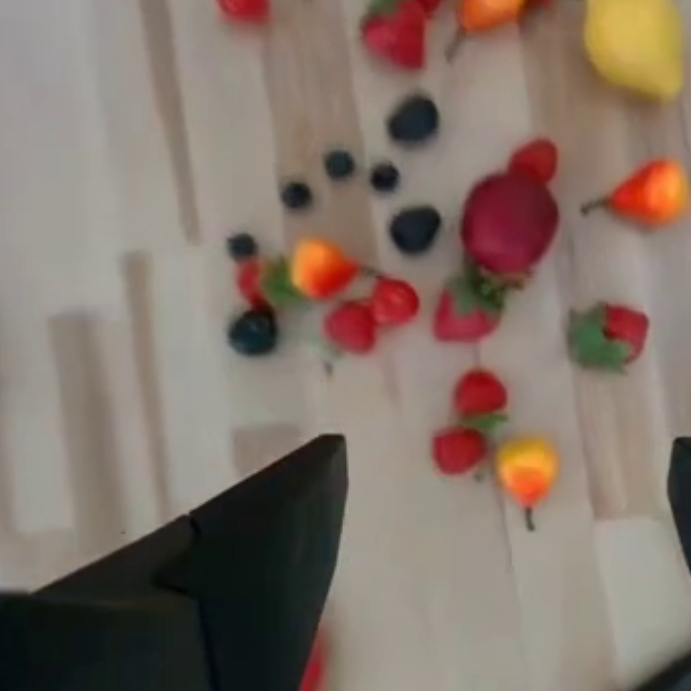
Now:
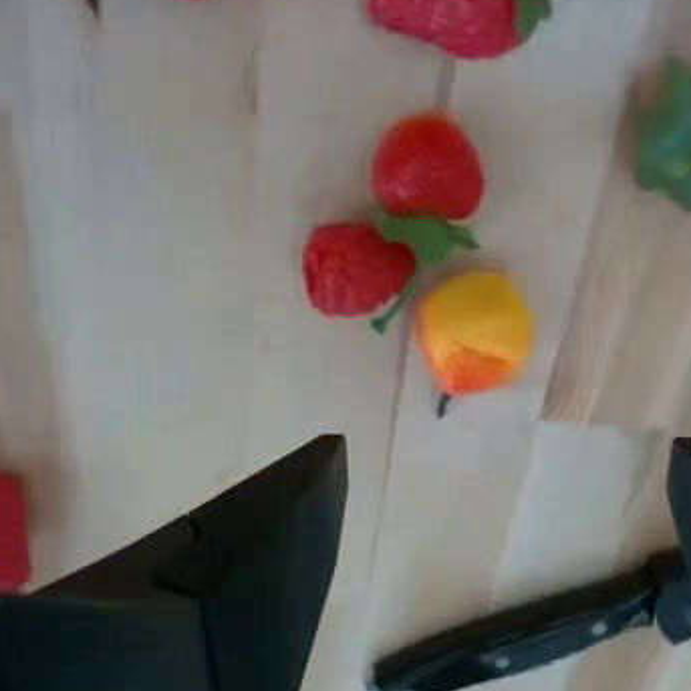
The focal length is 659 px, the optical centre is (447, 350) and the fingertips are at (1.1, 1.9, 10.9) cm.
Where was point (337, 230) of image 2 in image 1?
[442, 433]
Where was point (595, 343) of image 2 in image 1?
[606, 462]
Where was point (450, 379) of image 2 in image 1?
[518, 491]
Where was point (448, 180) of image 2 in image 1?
[486, 392]
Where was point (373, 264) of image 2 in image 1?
[463, 441]
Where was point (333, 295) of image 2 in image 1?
[450, 464]
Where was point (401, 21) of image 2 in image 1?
[448, 334]
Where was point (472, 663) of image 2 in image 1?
out of view
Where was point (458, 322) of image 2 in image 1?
[511, 457]
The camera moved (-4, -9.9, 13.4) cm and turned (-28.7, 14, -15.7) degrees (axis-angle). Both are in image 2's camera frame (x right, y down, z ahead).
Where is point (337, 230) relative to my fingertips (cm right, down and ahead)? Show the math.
Same point in image 1: (442, 433)
Lens distortion: small
With the camera's turn undone = (442, 433) rotated by (28.7, -14, 15.7) degrees = (294, 60)
Shift in y = 60 - 230 = -170 px
Pixels from centre = 60 - 350 = -290 px
Depth = (focal length * move down - pixels from centre * move ahead) / shift = (659 * (-9.9) - (-290) * 13.4) / (-170) = (-6524.1 - (-3886)) / (-170) = -2638.1 / (-170) = 15.5 cm
Right of the camera = (x - centre x) * depth / focal length = (337 - 447) * 15.5 / 659 = -2.6 cm
Down from the camera = (y - centre y) * depth / focal length = (230 - 350) * 15.5 / 659 = -2.8 cm
From the fingertips = (right, down, depth) - fingertips = (-2.6, -2.8, 15.5) - (1.1, 1.9, 10.9) = (-3.7, -4.7, 4.6) cm
If I closed now, would that point be between the fingertips? no
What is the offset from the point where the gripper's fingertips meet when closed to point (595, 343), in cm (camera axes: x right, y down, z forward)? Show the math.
Same point in image 1: (606, 462)
Lens distortion: small
With the camera's turn undone = (606, 462) rotated by (28.7, -14, 15.7) degrees = (453, 144)
Shift in y = 144 - 343 = -199 px
Pixels from centre = 144 - 350 = -206 px
Depth = (focal length * move down - pixels from centre * move ahead) / shift = (659 * (-9.9) - (-206) * 13.4) / (-199) = (-6524.1 - (-2760.4)) / (-199) = -3763.7 / (-199) = 18.9 cm
Right of the camera = (x - centre x) * depth / focal length = (595 - 447) * 18.9 / 659 = 4.2 cm
Down from the camera = (y - centre y) * depth / focal length = (343 - 350) * 18.9 / 659 = -0.2 cm
From the fingertips = (right, down, depth) - fingertips = (4.2, -0.2, 18.9) - (1.1, 1.9, 10.9) = (3.1, -2.1, 8.0) cm
If I closed now, would that point be between the fingertips? no
